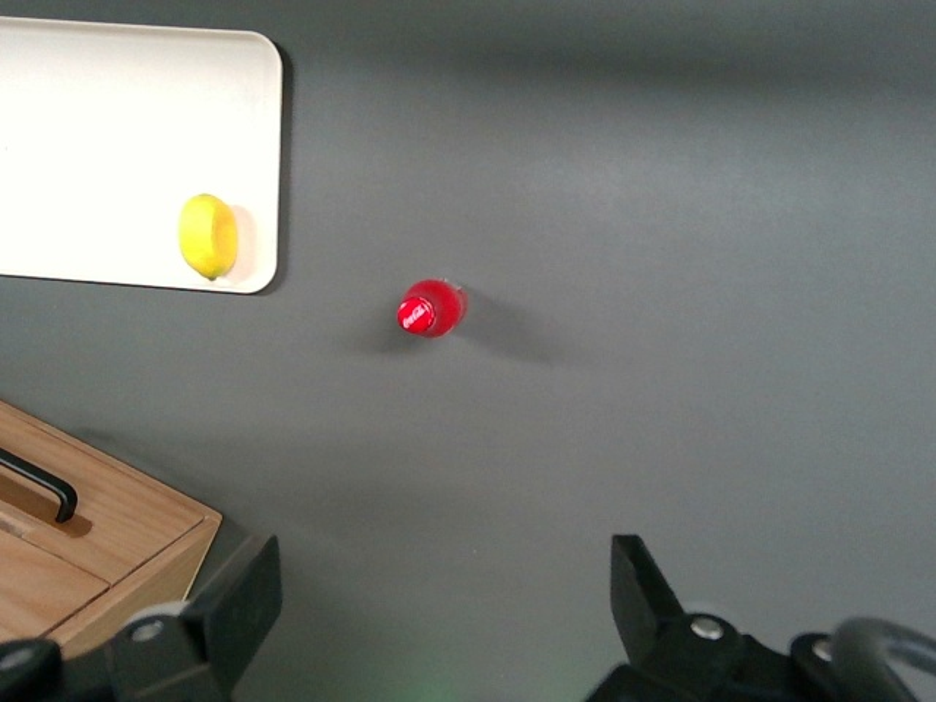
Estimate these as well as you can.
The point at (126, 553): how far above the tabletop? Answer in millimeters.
110 millimeters
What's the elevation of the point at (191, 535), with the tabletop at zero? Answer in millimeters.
52 millimeters
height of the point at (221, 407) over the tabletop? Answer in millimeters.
0 millimeters
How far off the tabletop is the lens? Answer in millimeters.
600 millimeters
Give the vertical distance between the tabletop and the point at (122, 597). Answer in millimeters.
157 millimeters
